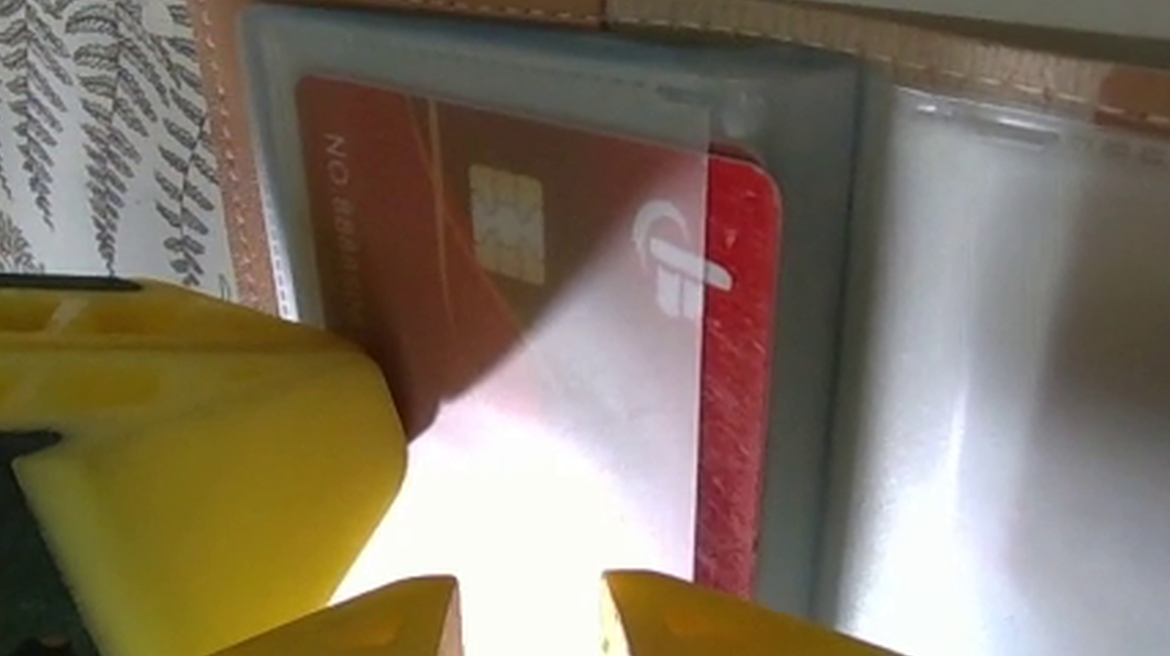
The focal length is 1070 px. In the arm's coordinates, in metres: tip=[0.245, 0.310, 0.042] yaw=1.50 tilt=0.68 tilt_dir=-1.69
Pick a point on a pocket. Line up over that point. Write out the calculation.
Pocket: pixel (542, 277)
Spot straight below the gripper: (630, 530)
Gap right in the image ~ -0.009 m
Gap up in the image ~ 0.025 m
Image right, in the arm's axes = (cos(yaw), sin(yaw)) = (cos(1.50), sin(1.50)) = (0.071, 0.997)
Image up, in the arm's axes = (-sin(yaw), cos(yaw)) = (-0.997, 0.071)
Move = gap right * image right + gap up * image up = -0.009 * (0.071, 0.997) + 0.025 * (-0.997, 0.071) = (-0.026, -0.007) m
Target = tip + move = (0.245, 0.310) + (-0.026, -0.007) = (0.219, 0.303) m
Distance to move = sqrt((-0.026)**2 + (-0.007)**2) = 0.027 m
Already lined up (within 0.02 m)? 0.027 >= 0.02, so no
